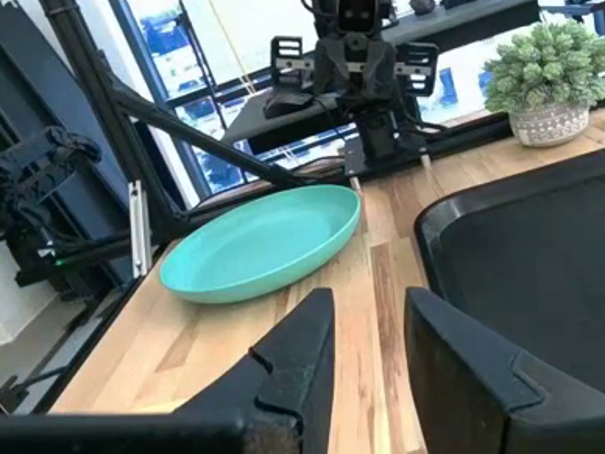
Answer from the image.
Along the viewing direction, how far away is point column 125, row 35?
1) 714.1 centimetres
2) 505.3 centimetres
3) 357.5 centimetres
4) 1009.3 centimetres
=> 3)
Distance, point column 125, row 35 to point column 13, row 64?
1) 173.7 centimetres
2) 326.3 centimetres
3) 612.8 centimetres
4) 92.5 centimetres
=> 4)
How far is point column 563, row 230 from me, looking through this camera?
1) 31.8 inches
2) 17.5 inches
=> 2)
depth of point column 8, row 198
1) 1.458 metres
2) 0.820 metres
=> 2)
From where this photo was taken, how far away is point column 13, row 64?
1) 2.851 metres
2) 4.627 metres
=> 1)
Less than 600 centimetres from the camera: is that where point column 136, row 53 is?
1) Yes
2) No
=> 1)
